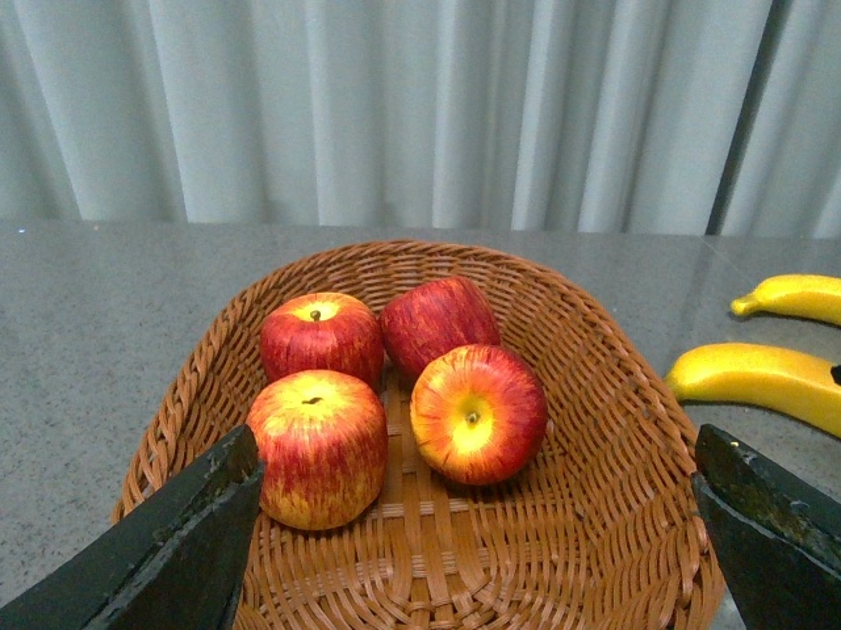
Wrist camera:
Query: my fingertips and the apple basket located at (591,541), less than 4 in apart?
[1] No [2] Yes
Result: [1] No
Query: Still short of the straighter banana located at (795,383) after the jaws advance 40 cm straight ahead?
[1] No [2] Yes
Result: [1] No
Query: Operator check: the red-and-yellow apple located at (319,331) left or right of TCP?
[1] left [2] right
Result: [1] left
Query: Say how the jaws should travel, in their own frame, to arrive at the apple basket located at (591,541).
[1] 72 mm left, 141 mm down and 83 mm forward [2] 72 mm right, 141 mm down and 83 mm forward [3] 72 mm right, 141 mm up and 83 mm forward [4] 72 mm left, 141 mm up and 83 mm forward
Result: [2] 72 mm right, 141 mm down and 83 mm forward
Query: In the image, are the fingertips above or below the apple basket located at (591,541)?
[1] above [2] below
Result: [1] above
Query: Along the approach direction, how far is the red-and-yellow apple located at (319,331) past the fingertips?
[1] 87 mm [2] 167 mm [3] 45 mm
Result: [2] 167 mm
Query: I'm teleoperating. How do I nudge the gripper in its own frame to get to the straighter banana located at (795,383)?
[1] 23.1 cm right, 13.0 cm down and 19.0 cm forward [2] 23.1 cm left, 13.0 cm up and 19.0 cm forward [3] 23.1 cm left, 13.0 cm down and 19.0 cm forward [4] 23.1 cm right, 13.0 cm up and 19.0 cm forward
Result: [1] 23.1 cm right, 13.0 cm down and 19.0 cm forward
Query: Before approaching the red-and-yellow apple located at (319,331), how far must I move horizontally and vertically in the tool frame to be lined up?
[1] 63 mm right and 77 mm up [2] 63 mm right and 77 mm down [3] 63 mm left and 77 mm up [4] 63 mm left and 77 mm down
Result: [4] 63 mm left and 77 mm down
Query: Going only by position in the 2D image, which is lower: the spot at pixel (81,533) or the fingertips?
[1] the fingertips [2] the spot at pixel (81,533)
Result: [2] the spot at pixel (81,533)
